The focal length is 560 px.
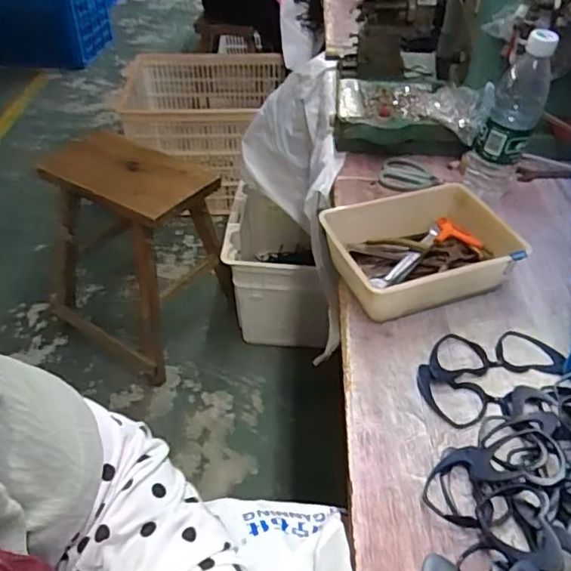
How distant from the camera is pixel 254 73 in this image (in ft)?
7.024

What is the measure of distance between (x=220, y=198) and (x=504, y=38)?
4.233 ft

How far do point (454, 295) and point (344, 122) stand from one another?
0.365 metres

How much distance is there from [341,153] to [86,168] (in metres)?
0.729

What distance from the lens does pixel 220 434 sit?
1392mm

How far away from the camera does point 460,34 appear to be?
2.886 ft

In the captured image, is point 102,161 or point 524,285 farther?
point 102,161

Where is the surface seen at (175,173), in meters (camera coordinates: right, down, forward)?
(-0.255, -0.260, 1.306)

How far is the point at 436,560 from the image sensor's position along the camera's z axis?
440 millimetres

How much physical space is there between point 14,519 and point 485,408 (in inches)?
17.09

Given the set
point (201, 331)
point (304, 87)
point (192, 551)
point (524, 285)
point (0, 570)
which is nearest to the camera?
point (0, 570)

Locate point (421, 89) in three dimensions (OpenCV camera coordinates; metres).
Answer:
(0.228, -0.330, 0.948)

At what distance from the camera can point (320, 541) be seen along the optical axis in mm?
512

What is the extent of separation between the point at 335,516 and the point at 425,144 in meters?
0.588

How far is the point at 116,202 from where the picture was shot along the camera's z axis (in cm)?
120.1

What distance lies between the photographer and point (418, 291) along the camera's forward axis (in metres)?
0.589

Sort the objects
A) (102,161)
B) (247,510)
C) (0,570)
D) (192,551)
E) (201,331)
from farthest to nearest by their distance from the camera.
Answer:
(201,331) > (102,161) > (247,510) > (192,551) > (0,570)

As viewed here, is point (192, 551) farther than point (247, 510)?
No

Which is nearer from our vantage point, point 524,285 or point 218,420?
point 524,285

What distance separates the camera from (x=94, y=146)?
1418 mm

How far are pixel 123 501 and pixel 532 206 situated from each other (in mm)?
721

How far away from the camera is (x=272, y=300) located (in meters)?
1.435

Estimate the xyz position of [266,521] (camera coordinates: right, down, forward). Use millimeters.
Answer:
(-17, 219, 521)
